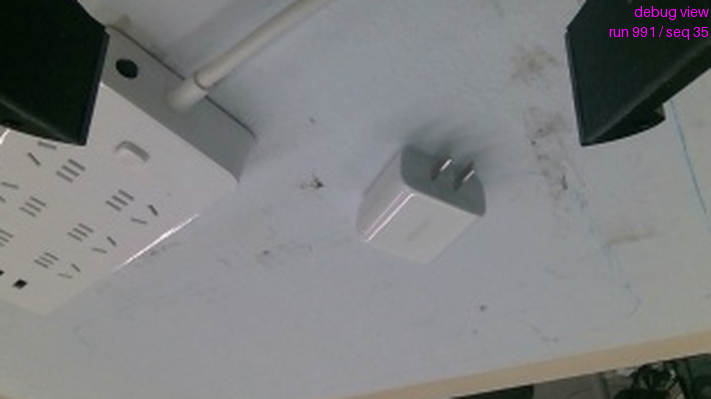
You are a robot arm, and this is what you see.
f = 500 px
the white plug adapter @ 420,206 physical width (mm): 53
